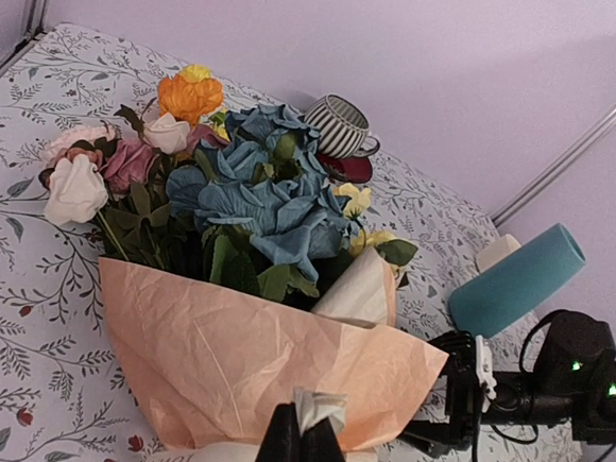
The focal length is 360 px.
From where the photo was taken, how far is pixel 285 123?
26.2 centimetres

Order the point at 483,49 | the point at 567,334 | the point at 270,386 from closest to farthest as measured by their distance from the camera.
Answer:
1. the point at 270,386
2. the point at 567,334
3. the point at 483,49

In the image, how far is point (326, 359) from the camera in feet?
0.634

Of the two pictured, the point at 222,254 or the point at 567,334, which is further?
the point at 567,334

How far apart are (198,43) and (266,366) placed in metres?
0.534

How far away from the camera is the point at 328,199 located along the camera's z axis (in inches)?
11.09

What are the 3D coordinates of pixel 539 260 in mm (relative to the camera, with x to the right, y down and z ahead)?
(311, 39, 419)

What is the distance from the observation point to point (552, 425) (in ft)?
0.900

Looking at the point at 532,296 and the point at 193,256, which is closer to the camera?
the point at 193,256

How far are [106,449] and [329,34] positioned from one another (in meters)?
0.620

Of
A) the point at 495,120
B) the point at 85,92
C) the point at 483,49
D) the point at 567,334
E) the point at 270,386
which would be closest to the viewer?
the point at 270,386

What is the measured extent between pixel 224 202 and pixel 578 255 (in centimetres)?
44.1

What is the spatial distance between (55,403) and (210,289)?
14.6 centimetres

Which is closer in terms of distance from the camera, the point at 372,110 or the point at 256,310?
the point at 256,310

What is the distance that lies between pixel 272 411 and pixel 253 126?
197mm

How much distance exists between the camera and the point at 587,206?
0.749 m

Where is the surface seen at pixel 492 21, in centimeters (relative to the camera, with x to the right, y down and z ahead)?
(34.1, -38.5, 53.3)

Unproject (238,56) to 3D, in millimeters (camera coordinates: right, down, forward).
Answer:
(-116, -294, 555)

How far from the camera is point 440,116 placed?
0.698 metres

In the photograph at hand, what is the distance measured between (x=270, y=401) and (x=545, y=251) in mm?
415

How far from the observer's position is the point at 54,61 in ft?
1.213

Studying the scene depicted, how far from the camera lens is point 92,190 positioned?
0.679ft

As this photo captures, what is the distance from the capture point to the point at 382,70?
60.6 centimetres
